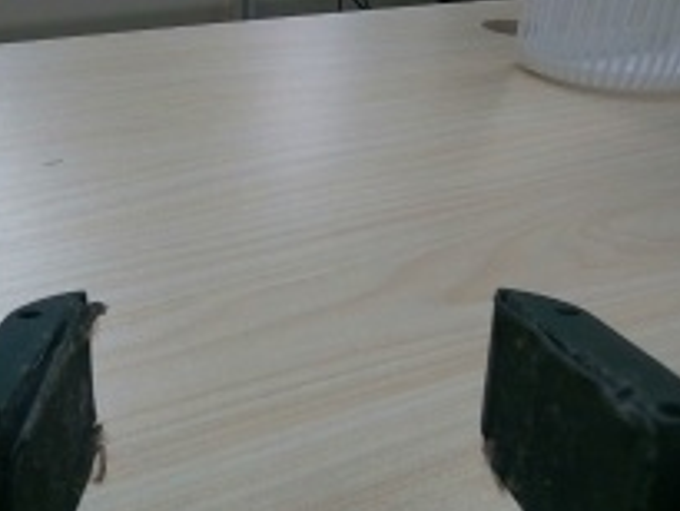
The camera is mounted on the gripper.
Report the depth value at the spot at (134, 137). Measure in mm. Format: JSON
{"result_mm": 340}
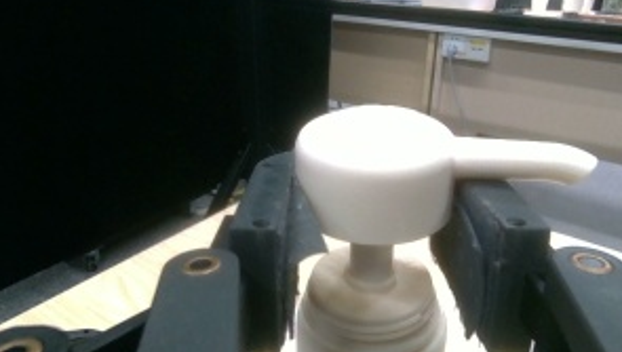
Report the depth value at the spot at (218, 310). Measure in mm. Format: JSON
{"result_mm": 61}
